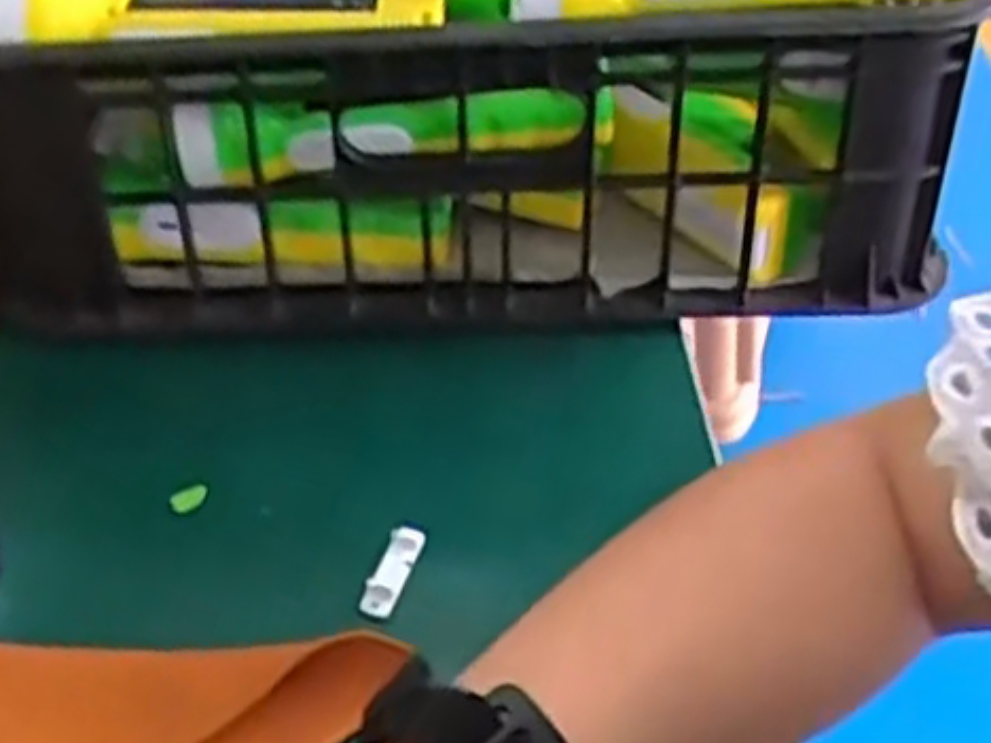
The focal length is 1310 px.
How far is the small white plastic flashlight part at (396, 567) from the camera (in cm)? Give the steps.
Edges: (412, 526), (368, 618)
True size ≈ 3.4 cm
Size in pixels = √((412 − 368)² + (618 − 526)²) = 102 px
Depth = focal length × true size ÷ size in pixels = 1310 × 3.4 ÷ 102 = 43.7 cm
